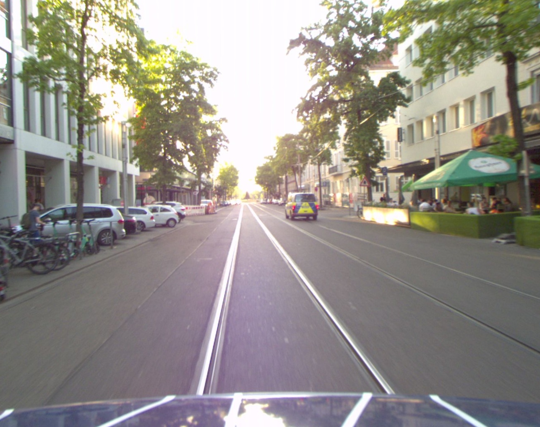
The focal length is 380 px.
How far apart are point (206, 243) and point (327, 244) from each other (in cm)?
484

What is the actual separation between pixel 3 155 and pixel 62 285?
9192 mm

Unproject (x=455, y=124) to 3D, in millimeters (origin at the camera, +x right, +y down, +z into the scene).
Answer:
(11757, -5767, 25731)

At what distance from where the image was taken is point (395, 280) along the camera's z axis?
7.94 m

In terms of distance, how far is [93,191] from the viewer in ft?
73.5

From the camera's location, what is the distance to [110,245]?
14444mm

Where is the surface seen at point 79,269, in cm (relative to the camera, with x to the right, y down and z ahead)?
(-543, 156, 1035)

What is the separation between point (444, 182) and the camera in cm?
1574

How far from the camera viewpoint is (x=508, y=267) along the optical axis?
30.2 feet

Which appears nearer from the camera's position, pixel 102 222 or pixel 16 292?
pixel 16 292

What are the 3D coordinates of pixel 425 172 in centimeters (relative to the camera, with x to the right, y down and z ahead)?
(1145, -312, 2988)

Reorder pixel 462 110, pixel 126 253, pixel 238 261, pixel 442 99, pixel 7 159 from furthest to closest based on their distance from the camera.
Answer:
pixel 442 99, pixel 462 110, pixel 7 159, pixel 126 253, pixel 238 261

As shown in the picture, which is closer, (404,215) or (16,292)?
(16,292)

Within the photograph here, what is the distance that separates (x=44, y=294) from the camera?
24.7ft

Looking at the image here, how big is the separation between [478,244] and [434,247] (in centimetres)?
195

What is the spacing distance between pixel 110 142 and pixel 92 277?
18501 mm

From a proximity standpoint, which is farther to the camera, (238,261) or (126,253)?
(126,253)

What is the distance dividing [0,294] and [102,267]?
387 centimetres

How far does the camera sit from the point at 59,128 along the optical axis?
1828 centimetres

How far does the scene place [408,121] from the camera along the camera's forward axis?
32.1 meters

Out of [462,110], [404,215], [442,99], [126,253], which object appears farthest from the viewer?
[442,99]

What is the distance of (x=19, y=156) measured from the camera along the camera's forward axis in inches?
574

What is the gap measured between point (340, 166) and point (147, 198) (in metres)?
27.5
